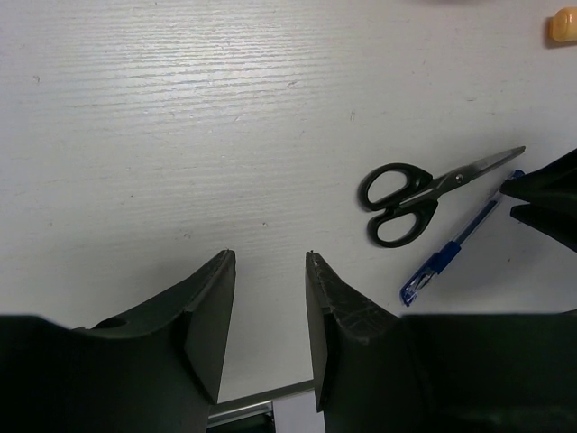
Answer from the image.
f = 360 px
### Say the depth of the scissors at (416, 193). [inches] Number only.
10.7

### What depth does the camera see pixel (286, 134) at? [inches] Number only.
9.5

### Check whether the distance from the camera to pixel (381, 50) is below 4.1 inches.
no

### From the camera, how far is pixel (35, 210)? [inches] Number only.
8.3

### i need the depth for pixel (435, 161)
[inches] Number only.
10.9

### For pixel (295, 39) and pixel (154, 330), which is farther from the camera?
pixel (295, 39)

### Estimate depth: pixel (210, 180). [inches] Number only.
9.2

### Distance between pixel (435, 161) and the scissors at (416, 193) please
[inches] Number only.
1.2

